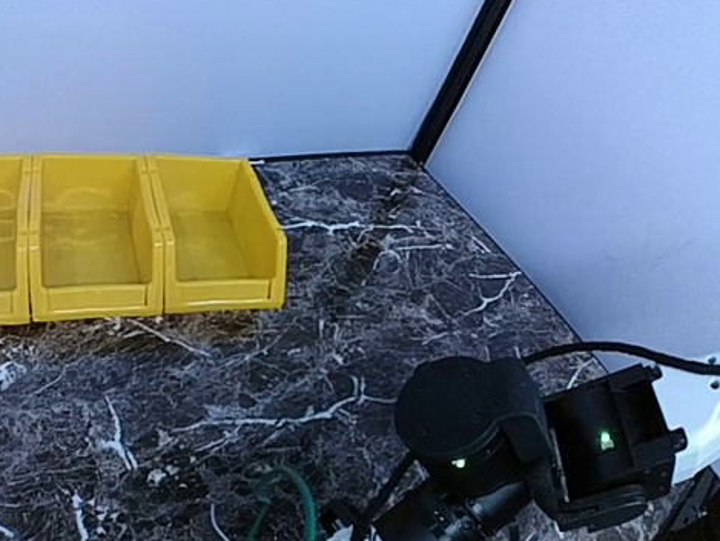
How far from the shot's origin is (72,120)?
53.4cm

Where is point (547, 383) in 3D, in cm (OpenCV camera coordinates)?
(24.0, 14.0, 63.3)

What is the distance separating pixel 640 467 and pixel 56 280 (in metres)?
0.499

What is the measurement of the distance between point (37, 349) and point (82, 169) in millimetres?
196

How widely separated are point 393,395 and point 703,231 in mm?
497

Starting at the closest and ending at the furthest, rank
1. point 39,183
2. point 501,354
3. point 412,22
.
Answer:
point 39,183, point 501,354, point 412,22

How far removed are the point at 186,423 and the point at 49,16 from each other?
0.427 meters

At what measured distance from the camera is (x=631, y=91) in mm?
677

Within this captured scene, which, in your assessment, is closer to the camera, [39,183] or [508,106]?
[39,183]

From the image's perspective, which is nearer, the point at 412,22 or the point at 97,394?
the point at 97,394

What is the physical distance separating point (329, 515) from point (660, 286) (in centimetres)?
62.5

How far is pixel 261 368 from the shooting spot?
1.591 ft

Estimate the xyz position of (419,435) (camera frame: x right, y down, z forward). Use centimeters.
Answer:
(3.0, 8.0, 24.7)

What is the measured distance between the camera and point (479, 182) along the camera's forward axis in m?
0.918

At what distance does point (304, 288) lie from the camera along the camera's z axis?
584 mm

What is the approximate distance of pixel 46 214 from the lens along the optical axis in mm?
495

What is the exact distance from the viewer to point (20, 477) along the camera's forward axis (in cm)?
31.6

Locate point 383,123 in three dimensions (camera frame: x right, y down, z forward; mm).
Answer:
(42, -252, 886)

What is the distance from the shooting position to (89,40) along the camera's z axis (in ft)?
1.571

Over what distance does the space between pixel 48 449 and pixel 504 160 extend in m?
0.792

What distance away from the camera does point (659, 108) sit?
651mm

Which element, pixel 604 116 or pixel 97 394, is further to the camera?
pixel 604 116

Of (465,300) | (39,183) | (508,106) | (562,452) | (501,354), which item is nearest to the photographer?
(562,452)
